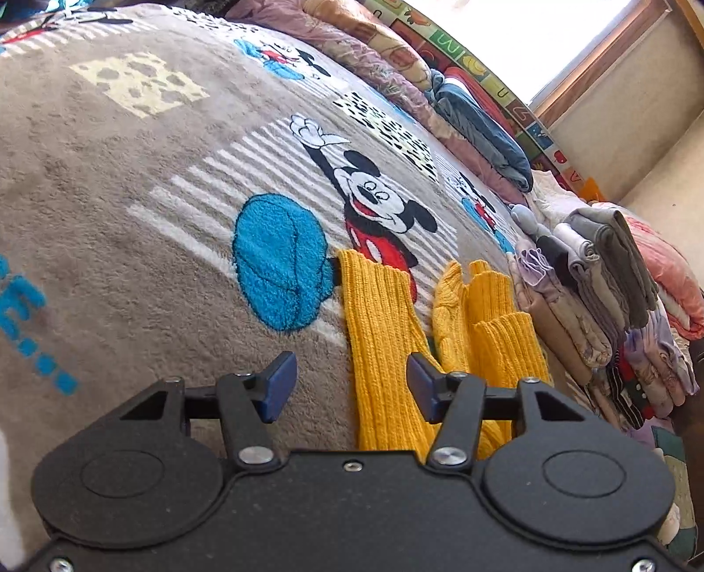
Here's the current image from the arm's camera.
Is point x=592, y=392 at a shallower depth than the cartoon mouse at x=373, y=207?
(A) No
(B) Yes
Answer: A
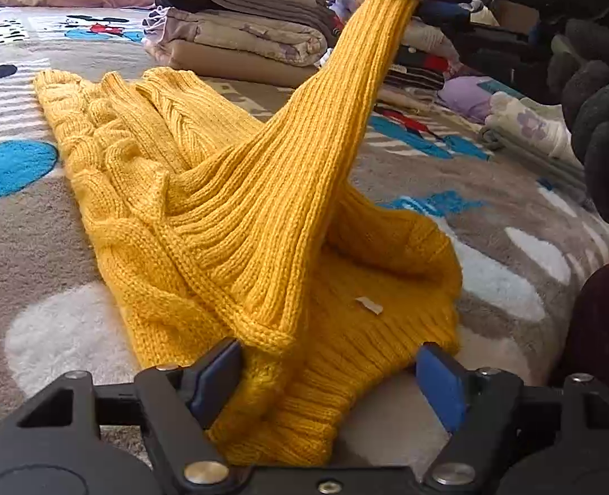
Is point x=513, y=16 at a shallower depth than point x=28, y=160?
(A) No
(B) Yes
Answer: A
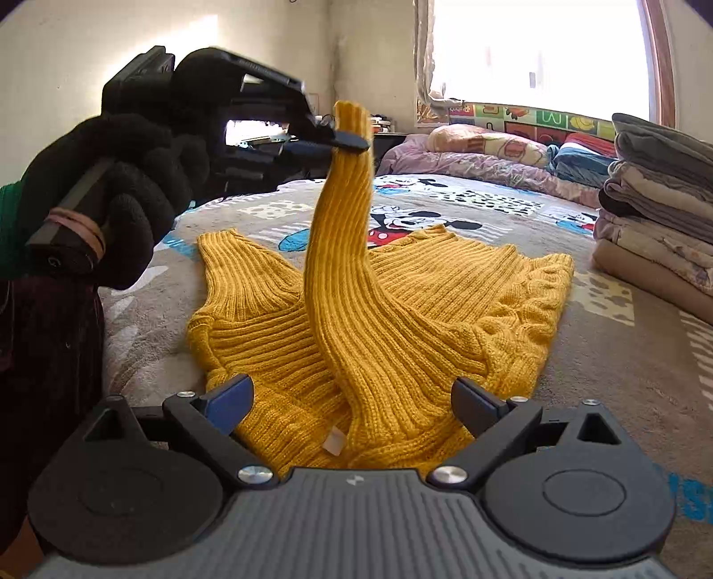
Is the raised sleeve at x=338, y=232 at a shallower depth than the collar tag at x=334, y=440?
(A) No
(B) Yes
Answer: A
